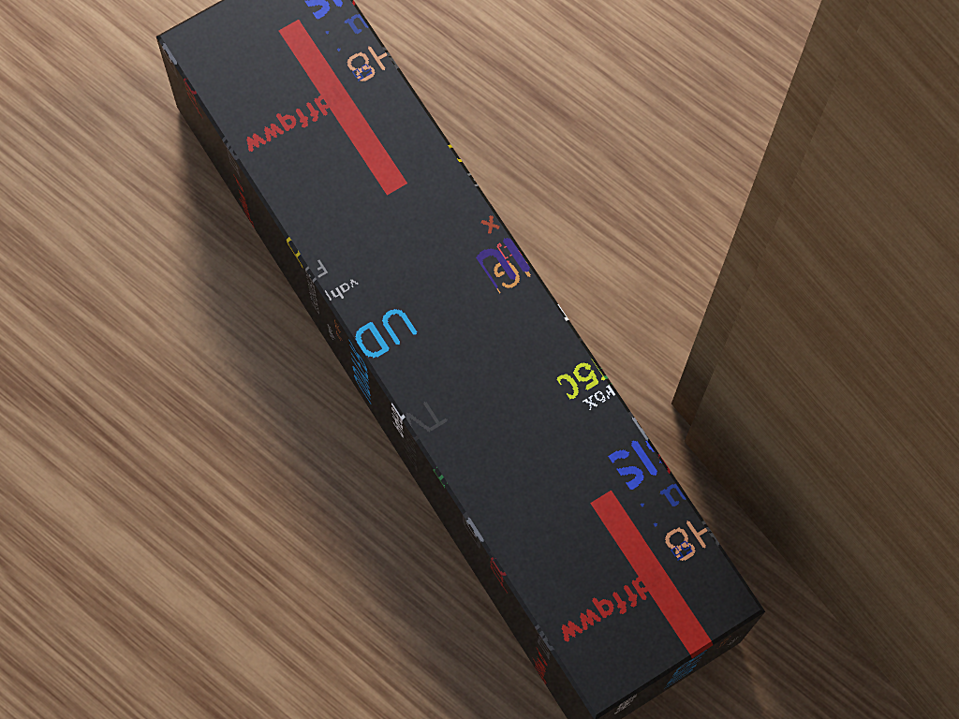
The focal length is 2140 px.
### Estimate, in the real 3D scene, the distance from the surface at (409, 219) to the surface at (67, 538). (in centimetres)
10.7

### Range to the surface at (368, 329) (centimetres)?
45.3

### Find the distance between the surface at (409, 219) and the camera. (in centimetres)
46.0

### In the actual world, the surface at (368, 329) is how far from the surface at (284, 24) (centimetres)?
7.3

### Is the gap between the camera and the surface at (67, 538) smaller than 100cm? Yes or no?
yes

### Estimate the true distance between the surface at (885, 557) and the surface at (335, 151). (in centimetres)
14.7

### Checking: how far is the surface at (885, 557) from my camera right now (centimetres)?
41.9

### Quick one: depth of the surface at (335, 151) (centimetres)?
46.4

